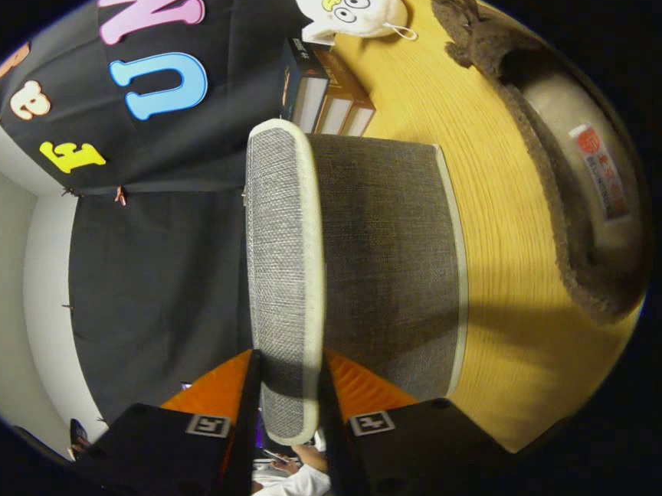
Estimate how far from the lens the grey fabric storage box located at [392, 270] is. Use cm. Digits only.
18
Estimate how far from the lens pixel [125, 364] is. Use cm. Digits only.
78
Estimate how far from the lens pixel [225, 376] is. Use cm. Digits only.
9
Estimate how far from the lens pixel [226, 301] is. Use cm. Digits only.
99
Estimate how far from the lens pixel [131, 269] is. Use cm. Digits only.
92
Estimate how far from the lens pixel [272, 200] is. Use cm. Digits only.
12
